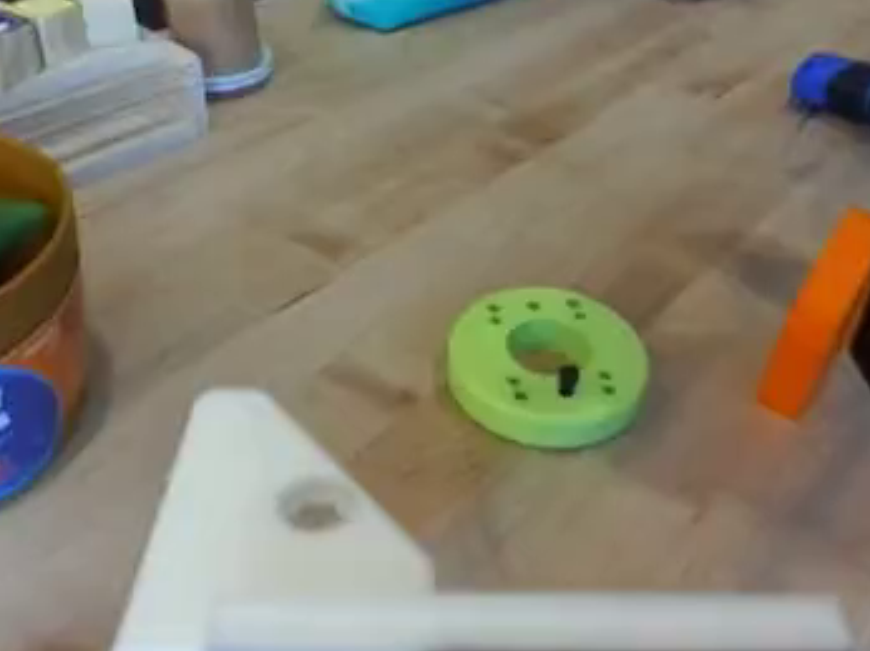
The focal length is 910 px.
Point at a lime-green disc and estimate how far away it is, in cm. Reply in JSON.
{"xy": [544, 348], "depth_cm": 42.4}
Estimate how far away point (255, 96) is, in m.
0.620
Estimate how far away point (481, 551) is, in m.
0.340
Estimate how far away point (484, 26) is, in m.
0.735
